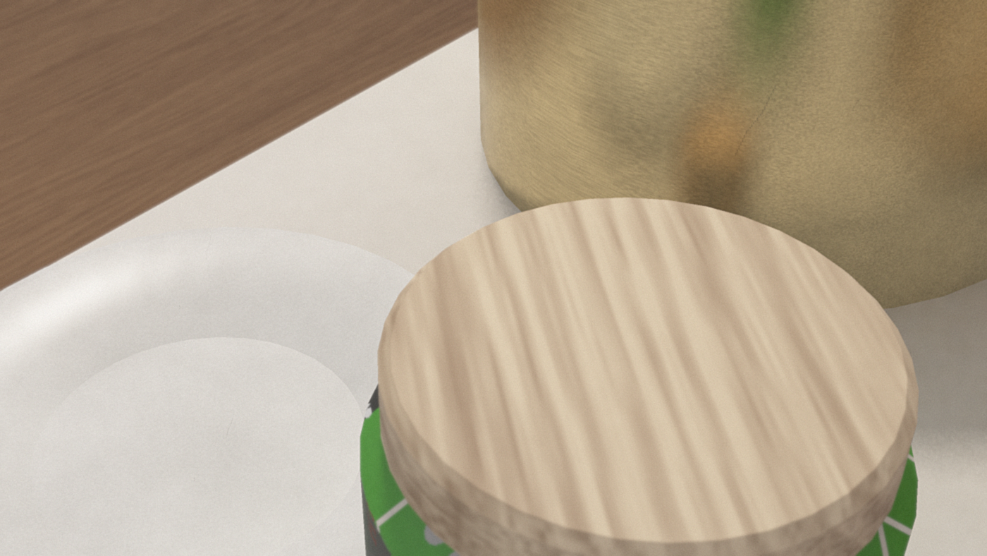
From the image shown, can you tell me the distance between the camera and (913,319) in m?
0.399

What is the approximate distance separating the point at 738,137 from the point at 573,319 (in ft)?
0.559

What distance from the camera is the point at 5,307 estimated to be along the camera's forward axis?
0.372 metres

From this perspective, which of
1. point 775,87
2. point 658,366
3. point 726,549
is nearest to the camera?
point 726,549

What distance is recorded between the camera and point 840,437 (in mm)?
192

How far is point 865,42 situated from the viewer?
13.53 inches

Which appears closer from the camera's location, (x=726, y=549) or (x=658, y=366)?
(x=726, y=549)

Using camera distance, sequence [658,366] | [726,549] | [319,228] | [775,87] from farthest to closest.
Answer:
[319,228]
[775,87]
[658,366]
[726,549]

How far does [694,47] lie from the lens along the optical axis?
355mm

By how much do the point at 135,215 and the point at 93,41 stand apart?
489mm

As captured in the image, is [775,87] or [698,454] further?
[775,87]

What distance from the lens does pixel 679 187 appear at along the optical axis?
383 mm

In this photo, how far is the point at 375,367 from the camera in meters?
0.368

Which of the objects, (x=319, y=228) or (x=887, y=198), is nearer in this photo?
(x=887, y=198)

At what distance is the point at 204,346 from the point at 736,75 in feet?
0.524

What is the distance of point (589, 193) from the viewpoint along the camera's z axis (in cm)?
40.4

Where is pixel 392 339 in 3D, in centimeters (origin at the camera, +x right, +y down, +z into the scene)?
(-1.5, 0.9, 20.6)

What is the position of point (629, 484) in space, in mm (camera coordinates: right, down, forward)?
(18, 27, 184)

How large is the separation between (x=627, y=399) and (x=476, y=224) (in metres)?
0.239

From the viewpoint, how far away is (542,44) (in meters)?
0.390

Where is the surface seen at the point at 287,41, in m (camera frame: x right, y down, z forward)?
(-0.326, -0.375, 2.200)

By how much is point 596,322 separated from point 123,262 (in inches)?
8.50

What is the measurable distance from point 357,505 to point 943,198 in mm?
180
